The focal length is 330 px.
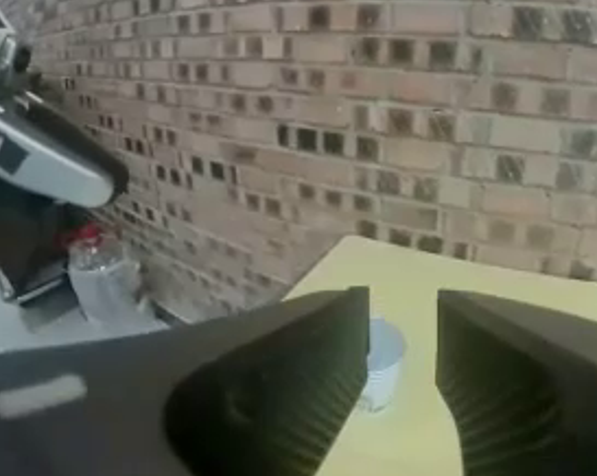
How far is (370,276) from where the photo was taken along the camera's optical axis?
0.594 metres

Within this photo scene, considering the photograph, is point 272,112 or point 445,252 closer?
point 445,252

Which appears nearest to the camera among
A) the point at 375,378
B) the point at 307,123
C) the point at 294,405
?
the point at 294,405

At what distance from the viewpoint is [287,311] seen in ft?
0.329

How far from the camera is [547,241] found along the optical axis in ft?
1.573

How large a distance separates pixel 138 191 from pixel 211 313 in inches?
19.31

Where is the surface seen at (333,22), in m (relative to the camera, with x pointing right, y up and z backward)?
(0.043, 0.369, -0.497)

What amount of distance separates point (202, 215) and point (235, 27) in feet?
1.778

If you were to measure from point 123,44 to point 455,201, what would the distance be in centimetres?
103.7

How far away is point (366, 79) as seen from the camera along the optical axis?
51.9 centimetres

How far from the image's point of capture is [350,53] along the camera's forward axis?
50.9cm

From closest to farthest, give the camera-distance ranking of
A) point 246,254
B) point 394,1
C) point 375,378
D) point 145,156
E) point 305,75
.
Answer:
point 375,378 → point 394,1 → point 305,75 → point 246,254 → point 145,156

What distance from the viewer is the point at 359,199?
2.153ft

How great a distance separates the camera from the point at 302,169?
0.700 metres

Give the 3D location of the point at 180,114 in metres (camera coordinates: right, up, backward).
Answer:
(-0.326, 0.306, -0.859)

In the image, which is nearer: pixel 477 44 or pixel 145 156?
pixel 477 44

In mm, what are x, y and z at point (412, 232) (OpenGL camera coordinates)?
(216, 4, -626)

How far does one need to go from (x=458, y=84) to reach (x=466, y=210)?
22.9 centimetres

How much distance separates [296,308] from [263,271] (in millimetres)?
866

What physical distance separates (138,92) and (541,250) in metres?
1.112

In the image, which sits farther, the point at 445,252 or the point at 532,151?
the point at 445,252

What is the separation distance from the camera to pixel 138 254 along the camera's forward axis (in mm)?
1419

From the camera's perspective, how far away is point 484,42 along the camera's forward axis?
0.374 meters
